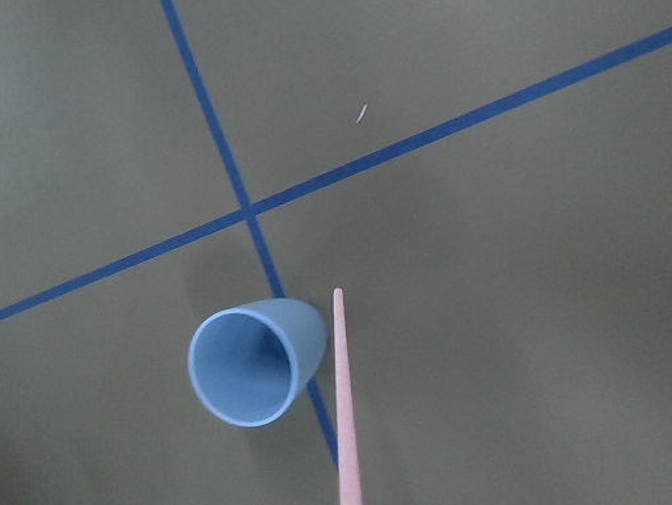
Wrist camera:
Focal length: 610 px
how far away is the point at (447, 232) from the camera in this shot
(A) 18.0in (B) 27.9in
A

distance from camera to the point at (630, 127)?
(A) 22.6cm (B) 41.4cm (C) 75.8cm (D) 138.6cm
B

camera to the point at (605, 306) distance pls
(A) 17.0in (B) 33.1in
A

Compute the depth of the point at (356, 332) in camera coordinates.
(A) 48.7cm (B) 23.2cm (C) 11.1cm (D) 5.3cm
A

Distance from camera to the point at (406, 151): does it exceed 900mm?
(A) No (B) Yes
A

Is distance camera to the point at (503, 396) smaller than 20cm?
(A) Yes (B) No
B

